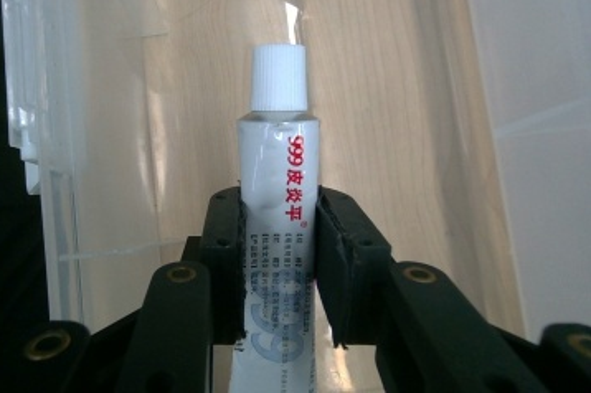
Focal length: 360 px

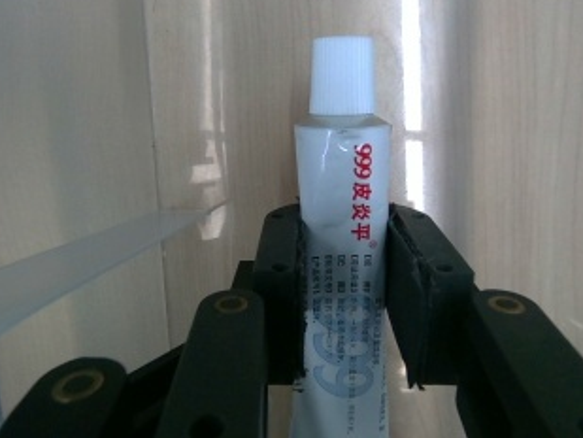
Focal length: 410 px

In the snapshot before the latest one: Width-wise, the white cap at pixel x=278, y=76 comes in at 1.3 centimeters.
